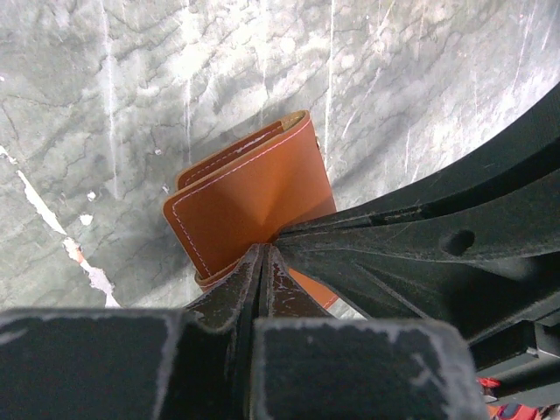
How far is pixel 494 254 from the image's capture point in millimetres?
87

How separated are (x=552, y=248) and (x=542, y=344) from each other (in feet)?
0.120

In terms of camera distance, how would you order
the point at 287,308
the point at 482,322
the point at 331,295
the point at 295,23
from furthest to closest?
the point at 331,295 → the point at 295,23 → the point at 482,322 → the point at 287,308

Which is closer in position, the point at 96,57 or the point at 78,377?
the point at 78,377

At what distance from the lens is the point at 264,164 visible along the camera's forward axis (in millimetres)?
140

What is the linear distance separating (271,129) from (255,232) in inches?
1.77

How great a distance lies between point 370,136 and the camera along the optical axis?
20.4cm

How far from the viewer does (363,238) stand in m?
0.121

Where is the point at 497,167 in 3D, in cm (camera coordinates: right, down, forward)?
(6.5, -1.3, 10.1)

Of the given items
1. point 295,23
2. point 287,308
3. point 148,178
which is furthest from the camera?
point 295,23

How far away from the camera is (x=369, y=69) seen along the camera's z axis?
0.189 m

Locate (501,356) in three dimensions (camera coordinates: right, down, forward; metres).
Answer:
(0.068, 0.044, 0.104)

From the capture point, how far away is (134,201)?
5.19 inches

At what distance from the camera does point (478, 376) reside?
0.114 metres

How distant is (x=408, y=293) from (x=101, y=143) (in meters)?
0.124

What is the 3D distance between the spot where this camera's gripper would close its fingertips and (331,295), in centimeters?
5.8

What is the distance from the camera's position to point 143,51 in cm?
12.0

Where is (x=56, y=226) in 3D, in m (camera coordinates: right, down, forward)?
(-0.078, 0.005, 0.118)

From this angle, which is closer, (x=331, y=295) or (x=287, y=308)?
(x=287, y=308)

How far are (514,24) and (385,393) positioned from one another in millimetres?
346

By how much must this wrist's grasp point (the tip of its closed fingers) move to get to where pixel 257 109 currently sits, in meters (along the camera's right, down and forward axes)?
(-0.011, -0.065, 0.004)

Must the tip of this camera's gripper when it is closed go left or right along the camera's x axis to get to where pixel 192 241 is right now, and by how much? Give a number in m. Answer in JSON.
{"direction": "left", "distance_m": 0.036}

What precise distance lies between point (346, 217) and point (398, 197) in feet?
0.069

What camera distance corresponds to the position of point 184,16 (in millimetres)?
125

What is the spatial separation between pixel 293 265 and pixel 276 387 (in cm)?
12.1

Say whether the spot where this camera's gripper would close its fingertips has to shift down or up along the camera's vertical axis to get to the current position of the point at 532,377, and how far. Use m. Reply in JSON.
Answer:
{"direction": "down", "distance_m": 0.033}

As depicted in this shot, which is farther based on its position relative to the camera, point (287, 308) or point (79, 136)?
point (79, 136)
